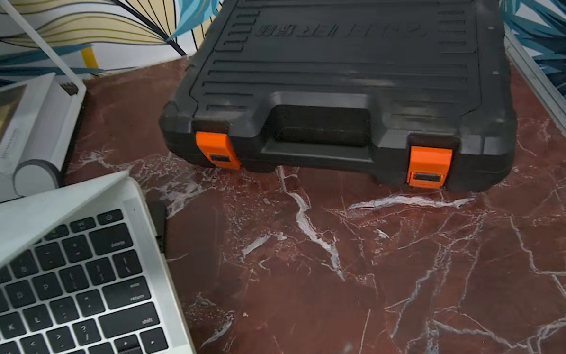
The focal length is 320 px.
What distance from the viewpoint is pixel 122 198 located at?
0.761 ft

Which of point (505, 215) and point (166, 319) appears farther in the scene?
point (505, 215)

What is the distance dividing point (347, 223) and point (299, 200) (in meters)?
0.062

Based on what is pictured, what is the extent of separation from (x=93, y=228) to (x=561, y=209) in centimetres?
40.9

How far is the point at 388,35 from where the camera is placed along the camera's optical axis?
0.358 m

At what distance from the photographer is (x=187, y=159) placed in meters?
0.404

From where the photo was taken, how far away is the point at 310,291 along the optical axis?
30.7 centimetres

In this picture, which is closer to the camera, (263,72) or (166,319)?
(166,319)

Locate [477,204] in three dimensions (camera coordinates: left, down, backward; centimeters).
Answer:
(-20.4, 2.7, -30.9)

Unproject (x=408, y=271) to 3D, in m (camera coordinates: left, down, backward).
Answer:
(-0.122, 0.085, -0.292)

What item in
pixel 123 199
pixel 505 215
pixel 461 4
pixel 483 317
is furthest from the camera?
pixel 461 4

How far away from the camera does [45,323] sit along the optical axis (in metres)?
0.247

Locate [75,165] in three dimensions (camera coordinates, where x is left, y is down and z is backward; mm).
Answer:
(282, -13, -484)

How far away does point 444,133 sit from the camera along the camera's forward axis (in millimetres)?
272

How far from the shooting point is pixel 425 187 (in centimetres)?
31.9

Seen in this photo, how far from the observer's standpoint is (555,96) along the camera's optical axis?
15.87 inches

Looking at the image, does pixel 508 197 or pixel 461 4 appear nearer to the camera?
pixel 508 197

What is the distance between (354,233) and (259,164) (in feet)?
0.417

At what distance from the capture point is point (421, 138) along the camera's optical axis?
0.917 ft

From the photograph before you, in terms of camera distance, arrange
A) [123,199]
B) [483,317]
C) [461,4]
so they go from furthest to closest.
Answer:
1. [461,4]
2. [483,317]
3. [123,199]

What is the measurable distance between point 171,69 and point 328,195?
354 mm

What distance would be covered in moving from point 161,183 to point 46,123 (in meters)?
0.187

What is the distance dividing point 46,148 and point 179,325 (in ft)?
1.168
